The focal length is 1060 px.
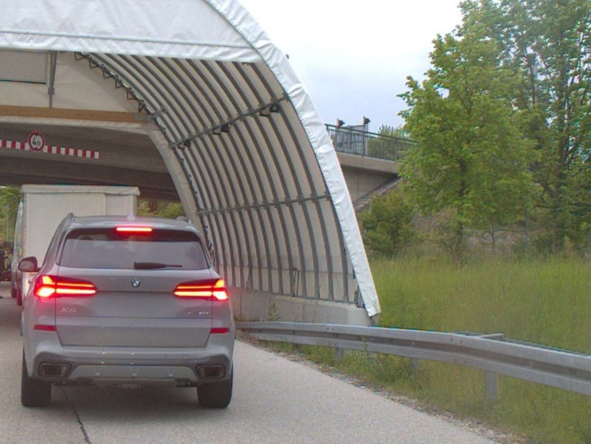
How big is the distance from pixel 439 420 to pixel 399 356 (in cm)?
336

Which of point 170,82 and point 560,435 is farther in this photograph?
point 170,82

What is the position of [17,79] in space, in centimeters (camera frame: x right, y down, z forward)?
(-691, -339, 2587)

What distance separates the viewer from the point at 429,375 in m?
12.6

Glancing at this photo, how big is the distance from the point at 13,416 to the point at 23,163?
36948 millimetres

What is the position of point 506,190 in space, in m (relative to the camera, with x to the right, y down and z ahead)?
(5.34, -0.75, 27.88)

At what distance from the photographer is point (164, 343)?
29.8 ft

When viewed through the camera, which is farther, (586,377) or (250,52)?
(250,52)

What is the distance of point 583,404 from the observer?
987 cm

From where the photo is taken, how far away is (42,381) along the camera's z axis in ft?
30.8

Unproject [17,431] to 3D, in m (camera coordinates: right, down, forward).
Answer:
(-2.25, 1.62, 8.37)

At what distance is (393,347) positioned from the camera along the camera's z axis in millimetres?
12721

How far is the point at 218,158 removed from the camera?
79.7 ft

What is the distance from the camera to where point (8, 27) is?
52.9 feet

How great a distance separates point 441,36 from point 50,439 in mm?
21816

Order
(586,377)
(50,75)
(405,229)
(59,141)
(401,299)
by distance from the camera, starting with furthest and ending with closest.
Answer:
(59,141) > (405,229) > (50,75) > (401,299) > (586,377)

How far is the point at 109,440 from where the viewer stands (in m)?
8.20

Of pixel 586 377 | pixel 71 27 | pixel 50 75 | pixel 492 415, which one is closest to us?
pixel 586 377

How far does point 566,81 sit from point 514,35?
2186 mm

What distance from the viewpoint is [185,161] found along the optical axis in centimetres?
2680

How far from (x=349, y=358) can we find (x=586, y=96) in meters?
25.2

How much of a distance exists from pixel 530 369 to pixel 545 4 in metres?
25.0

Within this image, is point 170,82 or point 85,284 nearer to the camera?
point 85,284
